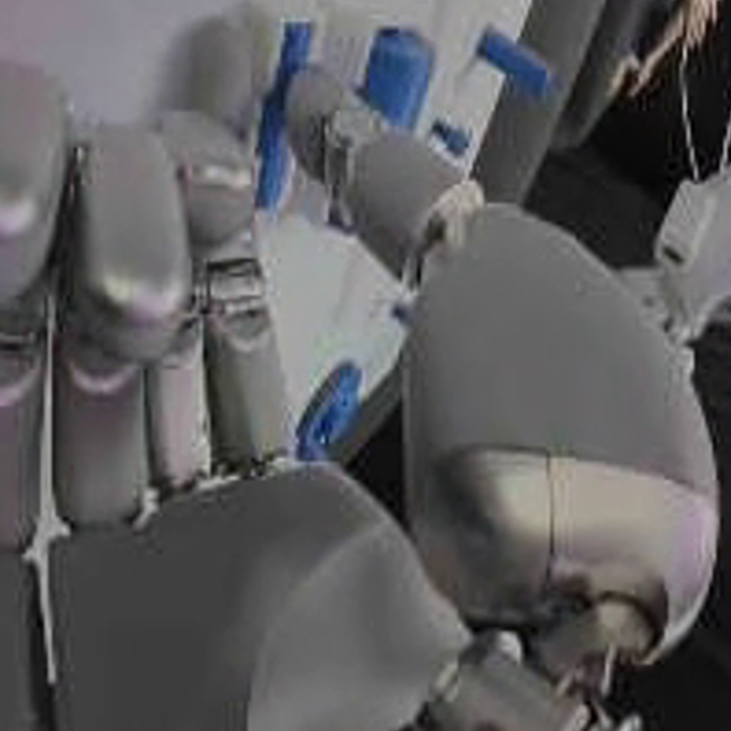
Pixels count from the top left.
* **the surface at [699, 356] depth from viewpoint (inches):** 69.1
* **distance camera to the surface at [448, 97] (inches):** 10.0
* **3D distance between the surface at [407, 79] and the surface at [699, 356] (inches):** 81.4
